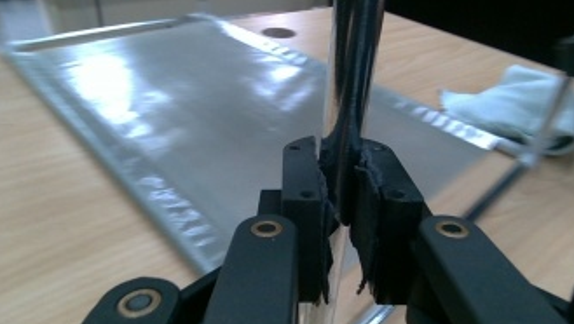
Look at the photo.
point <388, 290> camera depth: 8.4 cm
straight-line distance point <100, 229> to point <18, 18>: 299.7 cm
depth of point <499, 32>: 105.6 cm
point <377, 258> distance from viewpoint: 8.2 cm
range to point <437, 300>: 7.1 cm
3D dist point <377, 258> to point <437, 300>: 1.5 cm
